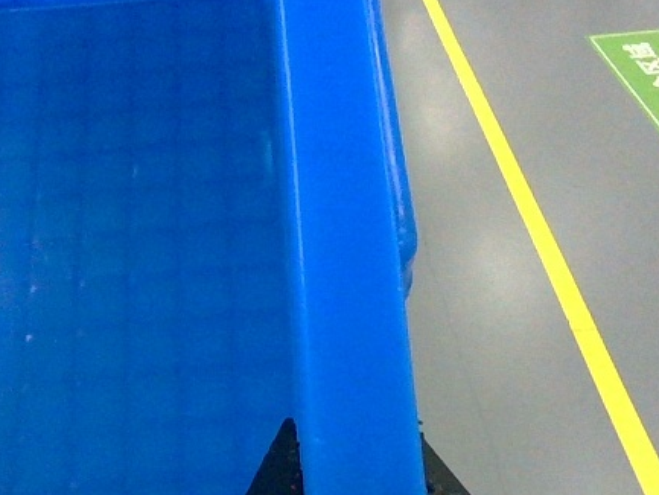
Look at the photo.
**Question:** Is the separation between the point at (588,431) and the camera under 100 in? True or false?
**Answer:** true

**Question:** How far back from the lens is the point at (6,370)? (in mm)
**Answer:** 233

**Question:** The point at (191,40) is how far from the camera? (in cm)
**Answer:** 29.2

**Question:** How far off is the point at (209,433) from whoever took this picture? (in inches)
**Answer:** 8.9

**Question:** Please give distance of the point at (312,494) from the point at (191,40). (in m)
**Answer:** 0.263

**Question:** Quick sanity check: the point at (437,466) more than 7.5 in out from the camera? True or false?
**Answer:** false

